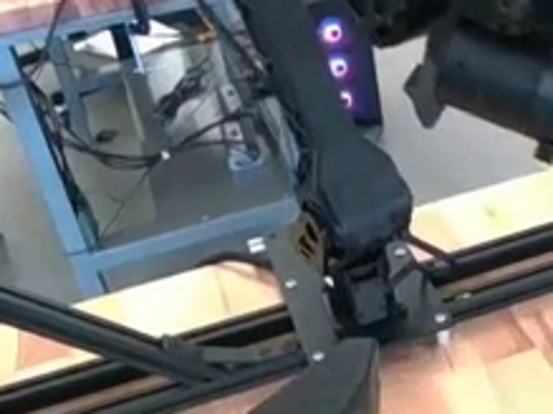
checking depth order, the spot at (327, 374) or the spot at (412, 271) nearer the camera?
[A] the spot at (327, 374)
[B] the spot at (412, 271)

A

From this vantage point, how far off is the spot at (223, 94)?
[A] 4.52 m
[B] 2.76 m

B

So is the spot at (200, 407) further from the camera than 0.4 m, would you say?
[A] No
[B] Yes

B

